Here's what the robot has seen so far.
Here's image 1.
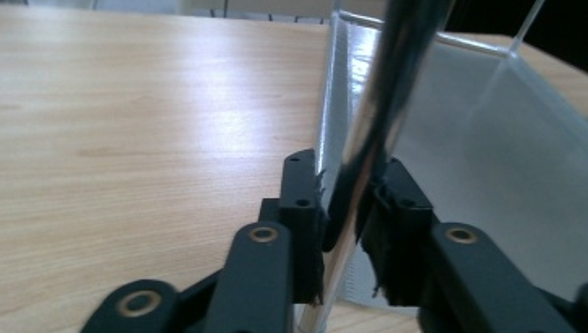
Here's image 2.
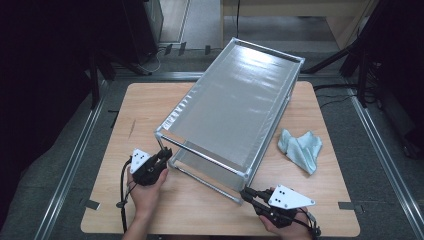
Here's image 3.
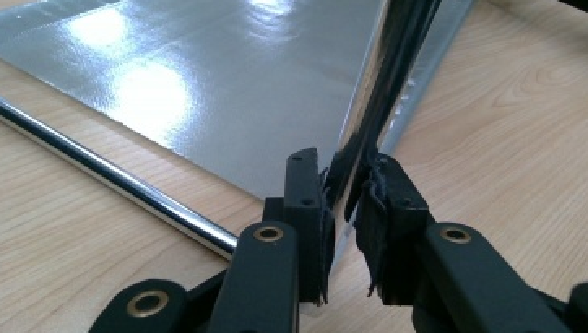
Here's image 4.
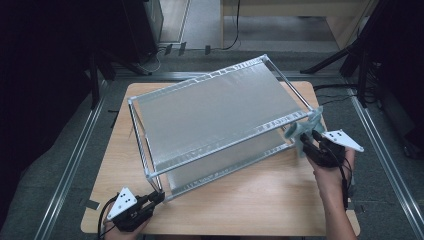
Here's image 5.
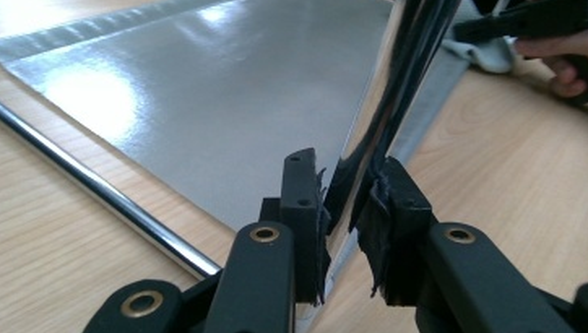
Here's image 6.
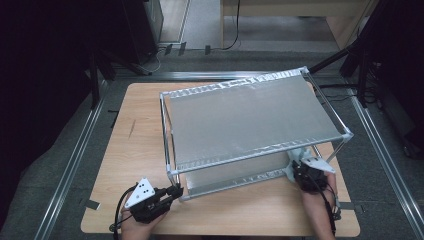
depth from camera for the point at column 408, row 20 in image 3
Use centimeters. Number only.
6.9
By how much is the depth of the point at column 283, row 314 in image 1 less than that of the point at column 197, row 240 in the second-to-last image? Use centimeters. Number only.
11.7
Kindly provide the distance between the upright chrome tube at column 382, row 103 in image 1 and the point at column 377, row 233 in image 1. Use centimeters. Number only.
3.2
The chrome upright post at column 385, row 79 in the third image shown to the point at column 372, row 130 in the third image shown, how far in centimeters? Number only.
1.3
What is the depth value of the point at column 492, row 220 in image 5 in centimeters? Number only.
21.7
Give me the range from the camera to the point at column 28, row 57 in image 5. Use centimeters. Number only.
24.8
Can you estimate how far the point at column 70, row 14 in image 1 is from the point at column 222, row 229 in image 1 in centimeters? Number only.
32.2
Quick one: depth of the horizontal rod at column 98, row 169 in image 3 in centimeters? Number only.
16.5
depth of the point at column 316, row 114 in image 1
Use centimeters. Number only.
28.1
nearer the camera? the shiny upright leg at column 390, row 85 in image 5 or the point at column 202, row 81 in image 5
shiny upright leg at column 390, row 85 in image 5
